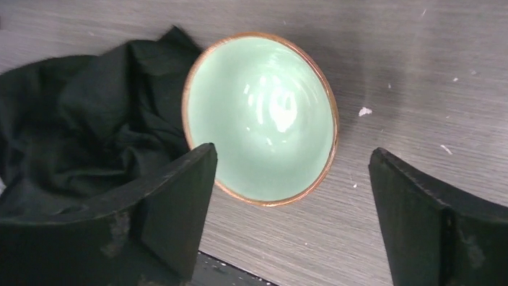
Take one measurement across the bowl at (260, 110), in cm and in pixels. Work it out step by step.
Actual size ≈ 11.8 cm
Edges: (210, 47), (313, 189)
Size in the image = √((313 − 210)² + (189 − 47)²) = 175 px
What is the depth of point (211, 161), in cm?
14.5
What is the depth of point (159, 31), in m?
0.308
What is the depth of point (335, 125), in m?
0.189
